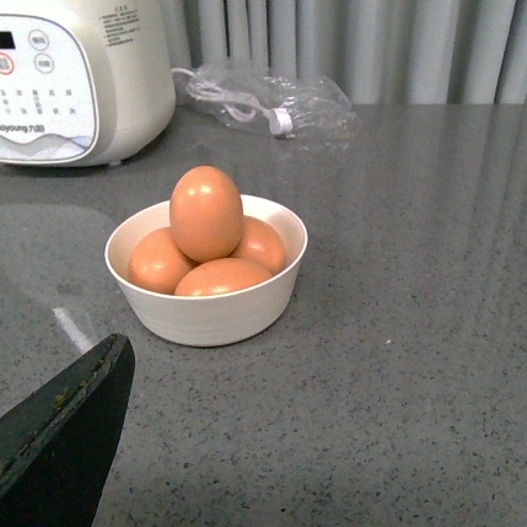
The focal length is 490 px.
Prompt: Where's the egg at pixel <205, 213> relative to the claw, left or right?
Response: left

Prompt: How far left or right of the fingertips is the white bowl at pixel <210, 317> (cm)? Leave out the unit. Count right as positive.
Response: -4.6

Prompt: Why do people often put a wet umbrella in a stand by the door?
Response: It lets the umbrella drip dry without getting water all over the floor.

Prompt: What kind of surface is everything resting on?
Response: A speckled dark grey countertop

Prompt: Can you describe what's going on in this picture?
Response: A white bowl holding several brown eggs sits on a speckled grey surface, with one egg standing on top of the others. Behind it are a cream-coloured kitchen appliance with a control panel and a clear plastic item with a white cap, in front of a pale ridged backdrop. A dark gripper part pokes in at the lower left.

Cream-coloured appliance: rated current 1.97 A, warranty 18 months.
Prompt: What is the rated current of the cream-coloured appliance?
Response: The cream-coloured appliance has a rated current of 1.97 A.

